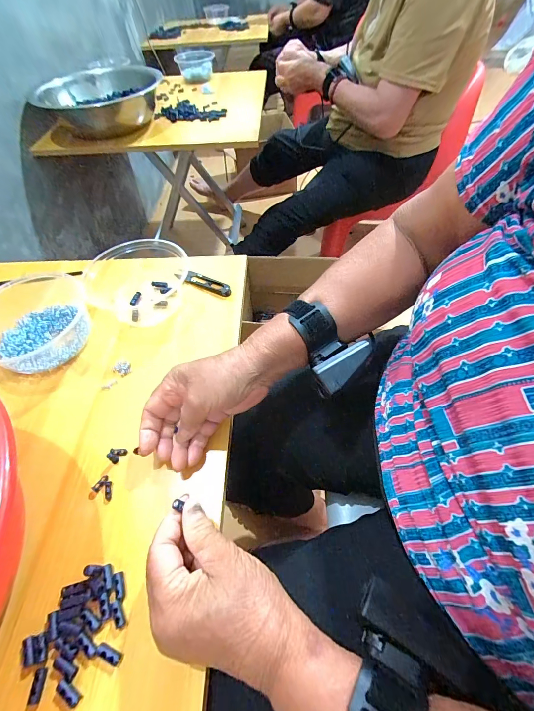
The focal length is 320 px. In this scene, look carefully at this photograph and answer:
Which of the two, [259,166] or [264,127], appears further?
[264,127]

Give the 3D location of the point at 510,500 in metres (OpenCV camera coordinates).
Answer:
(0.128, 0.076, 0.168)

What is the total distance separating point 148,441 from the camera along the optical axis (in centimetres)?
30.9

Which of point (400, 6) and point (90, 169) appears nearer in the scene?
point (400, 6)

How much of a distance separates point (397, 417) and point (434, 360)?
0.267ft

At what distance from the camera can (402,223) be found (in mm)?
305

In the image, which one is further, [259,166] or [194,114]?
[259,166]

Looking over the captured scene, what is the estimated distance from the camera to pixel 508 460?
0.554ft

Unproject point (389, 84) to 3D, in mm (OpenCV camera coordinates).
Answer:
(277, -610, 702)

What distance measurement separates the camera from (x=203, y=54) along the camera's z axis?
0.996 m

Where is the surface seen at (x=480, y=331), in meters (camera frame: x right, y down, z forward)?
(0.125, -0.014, 0.184)

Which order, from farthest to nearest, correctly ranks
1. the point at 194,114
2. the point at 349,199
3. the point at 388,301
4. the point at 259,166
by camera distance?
the point at 259,166, the point at 349,199, the point at 194,114, the point at 388,301

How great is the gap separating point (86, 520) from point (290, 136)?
124.3cm

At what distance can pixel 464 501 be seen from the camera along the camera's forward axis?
0.208 m

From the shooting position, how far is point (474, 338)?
18.8 centimetres

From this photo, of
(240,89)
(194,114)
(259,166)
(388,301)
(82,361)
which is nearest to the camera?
(388,301)

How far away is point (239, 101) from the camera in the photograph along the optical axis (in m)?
1.086

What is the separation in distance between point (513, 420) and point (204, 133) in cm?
97.8

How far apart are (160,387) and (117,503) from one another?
11.7 cm

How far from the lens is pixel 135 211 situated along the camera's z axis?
1.311 m

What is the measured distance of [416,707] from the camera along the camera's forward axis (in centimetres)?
17.4

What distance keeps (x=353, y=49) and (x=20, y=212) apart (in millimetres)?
971

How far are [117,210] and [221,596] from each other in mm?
1314
